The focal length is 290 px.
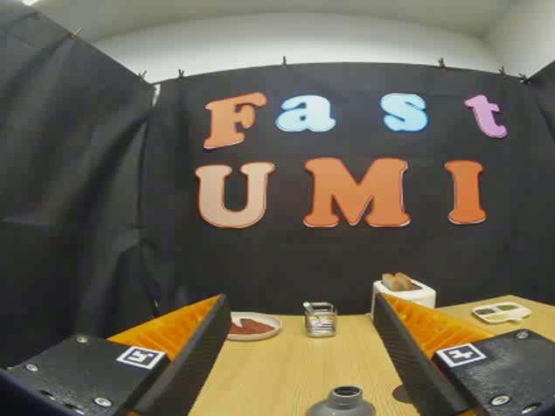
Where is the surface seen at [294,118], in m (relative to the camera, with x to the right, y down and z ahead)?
(0.058, -0.374, 0.994)

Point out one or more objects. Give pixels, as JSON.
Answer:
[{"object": "toaster", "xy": [403, 292]}]

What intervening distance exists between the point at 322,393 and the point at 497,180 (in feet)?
3.130

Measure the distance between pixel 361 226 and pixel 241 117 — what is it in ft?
2.095

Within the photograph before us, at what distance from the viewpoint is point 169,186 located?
1093 millimetres

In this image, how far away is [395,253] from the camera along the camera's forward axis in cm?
88.0

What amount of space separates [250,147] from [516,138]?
3.437 feet

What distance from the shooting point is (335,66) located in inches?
38.44

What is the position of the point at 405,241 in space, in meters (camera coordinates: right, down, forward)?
(0.420, 0.131, 0.875)

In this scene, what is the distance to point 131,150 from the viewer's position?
1.078 metres

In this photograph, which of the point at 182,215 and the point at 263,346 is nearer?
the point at 263,346

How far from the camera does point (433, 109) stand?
87.3 centimetres

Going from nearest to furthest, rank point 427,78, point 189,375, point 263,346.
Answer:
point 189,375 < point 263,346 < point 427,78

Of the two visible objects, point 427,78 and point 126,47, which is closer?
point 427,78

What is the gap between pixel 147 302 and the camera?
1028mm

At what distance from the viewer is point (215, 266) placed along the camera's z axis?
102.5 centimetres

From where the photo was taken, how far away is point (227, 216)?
1025 mm

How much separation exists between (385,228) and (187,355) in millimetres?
895
